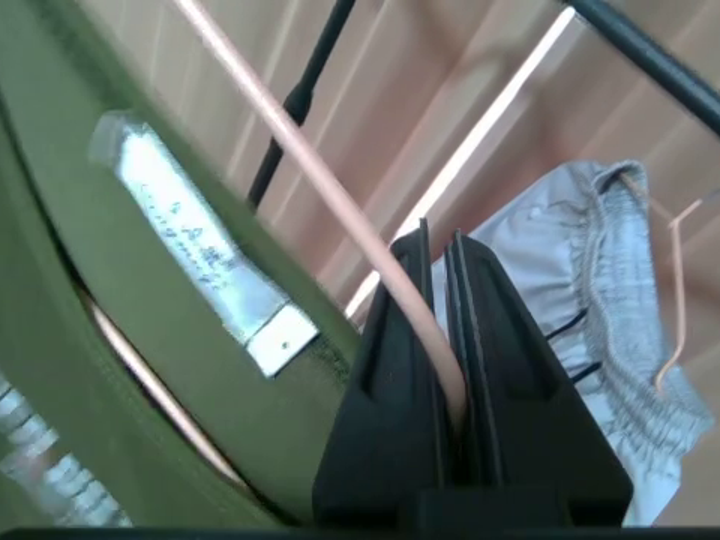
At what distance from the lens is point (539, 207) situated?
0.575 m

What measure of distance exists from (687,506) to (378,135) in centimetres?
71.7

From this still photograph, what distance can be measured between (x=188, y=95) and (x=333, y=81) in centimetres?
44.8

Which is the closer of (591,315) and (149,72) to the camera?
(591,315)

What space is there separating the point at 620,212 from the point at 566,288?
0.092 m

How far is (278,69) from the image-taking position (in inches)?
35.78

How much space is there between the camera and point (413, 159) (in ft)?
2.614

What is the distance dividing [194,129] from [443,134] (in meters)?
0.719

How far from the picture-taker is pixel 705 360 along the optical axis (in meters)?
0.548

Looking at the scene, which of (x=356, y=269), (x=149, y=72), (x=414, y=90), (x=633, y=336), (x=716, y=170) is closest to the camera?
(x=633, y=336)

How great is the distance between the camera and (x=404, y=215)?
80.9 centimetres

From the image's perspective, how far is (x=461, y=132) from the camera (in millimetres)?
691

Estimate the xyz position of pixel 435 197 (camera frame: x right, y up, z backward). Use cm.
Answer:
(11.9, 11.1, -74.8)

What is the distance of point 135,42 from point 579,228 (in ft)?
4.126

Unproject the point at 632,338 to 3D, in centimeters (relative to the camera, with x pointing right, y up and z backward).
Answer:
(22.4, -5.6, -38.2)

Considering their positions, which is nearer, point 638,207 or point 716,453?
point 638,207

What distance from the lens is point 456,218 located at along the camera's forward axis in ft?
2.401

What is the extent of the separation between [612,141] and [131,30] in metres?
1.233

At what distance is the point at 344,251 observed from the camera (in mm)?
1009

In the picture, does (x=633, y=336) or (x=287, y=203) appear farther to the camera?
(x=287, y=203)

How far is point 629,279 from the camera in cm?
42.0

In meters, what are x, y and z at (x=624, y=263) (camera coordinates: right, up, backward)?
(0.245, 0.006, -0.432)

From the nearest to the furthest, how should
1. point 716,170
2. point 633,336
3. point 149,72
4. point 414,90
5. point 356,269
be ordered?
point 633,336 → point 716,170 → point 414,90 → point 356,269 → point 149,72
